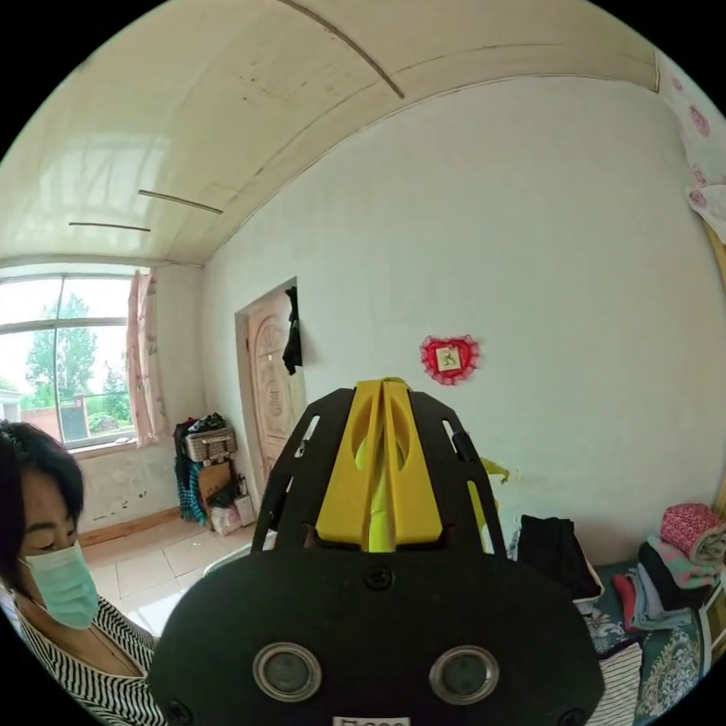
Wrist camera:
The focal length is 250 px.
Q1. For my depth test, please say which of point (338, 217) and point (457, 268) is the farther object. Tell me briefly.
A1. That's point (338, 217).

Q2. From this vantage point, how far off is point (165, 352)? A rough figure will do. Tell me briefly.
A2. About 3.4 meters.

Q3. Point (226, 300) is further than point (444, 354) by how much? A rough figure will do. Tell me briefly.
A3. Around 1.8 meters, I think.

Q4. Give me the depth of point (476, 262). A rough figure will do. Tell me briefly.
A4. Its depth is about 1.4 meters.

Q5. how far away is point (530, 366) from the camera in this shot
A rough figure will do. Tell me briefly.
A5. Around 1.3 meters.

